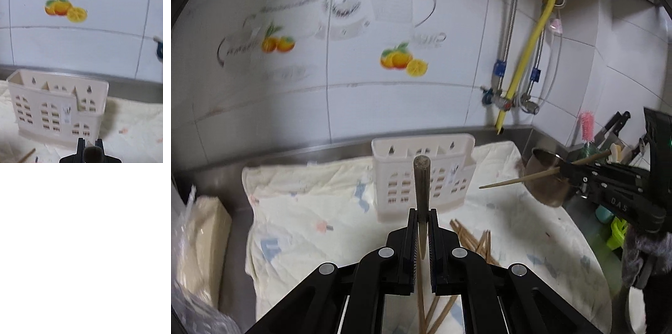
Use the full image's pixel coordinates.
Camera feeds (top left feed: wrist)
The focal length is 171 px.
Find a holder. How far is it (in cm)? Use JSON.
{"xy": [44, 104], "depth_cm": 30.5}
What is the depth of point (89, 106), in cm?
36.2
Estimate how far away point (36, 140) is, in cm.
37.3
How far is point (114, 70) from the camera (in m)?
0.41
